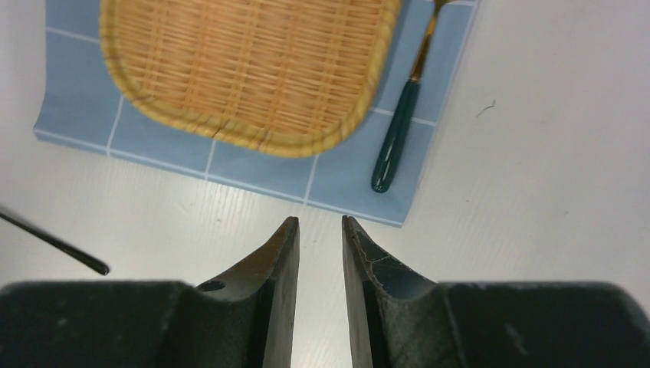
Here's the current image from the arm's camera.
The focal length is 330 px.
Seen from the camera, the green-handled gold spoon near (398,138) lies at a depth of 24.3 cm.
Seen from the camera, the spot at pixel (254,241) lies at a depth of 28.8 cm.
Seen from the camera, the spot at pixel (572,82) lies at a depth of 23.5 cm.
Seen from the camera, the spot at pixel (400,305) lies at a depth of 4.3 cm.
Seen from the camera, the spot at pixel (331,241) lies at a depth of 28.1 cm.
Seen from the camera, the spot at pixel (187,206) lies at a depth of 28.6 cm.
